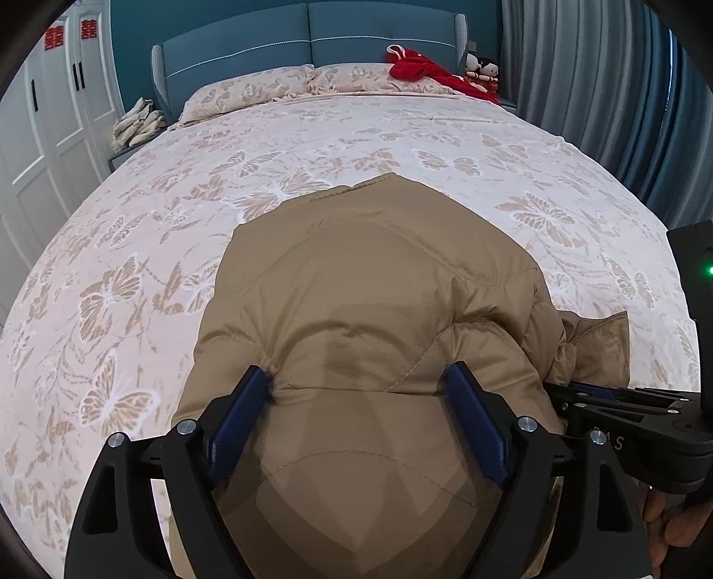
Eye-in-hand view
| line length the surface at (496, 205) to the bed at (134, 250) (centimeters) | 52.5 |
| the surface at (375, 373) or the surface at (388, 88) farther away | surface at (388, 88) |
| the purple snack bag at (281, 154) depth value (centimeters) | Not in the image. |
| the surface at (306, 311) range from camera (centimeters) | 11.3 |
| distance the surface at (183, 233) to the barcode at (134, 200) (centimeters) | Not in the image. |
